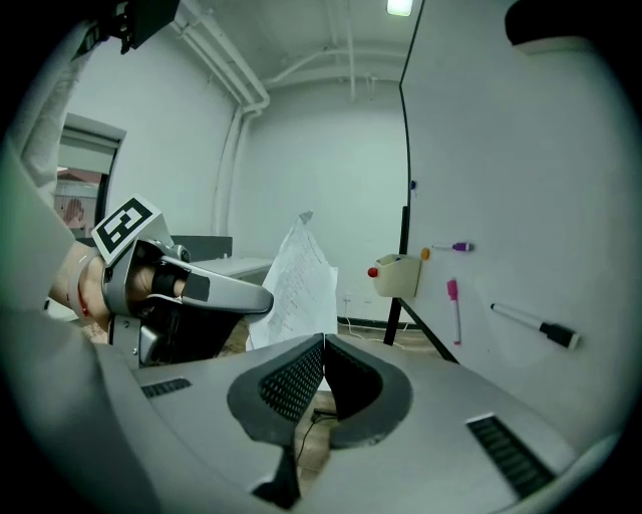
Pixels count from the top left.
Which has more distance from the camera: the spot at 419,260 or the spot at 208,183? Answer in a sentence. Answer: Measured from the camera, the farther of the spot at 208,183 and the spot at 419,260 is the spot at 208,183.
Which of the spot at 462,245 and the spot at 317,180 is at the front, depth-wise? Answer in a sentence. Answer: Between the spot at 462,245 and the spot at 317,180, the one closer to the camera is the spot at 462,245.
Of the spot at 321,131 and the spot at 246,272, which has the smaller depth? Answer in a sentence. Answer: Between the spot at 321,131 and the spot at 246,272, the one that comes first in depth is the spot at 246,272.
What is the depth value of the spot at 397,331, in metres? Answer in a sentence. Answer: The distance from the camera to the spot at 397,331 is 1.71 metres.
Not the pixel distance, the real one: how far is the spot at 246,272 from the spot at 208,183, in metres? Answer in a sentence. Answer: The distance separating the spot at 246,272 and the spot at 208,183 is roughly 1.28 metres.
